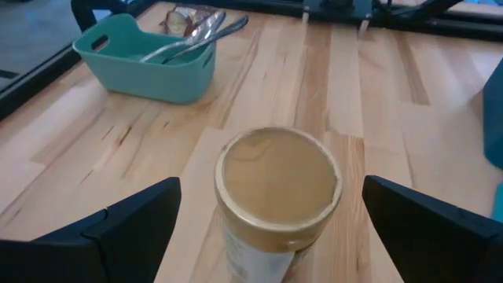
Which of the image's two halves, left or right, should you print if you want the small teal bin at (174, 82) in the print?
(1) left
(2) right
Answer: 1
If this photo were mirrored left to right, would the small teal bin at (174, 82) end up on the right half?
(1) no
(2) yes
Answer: 2
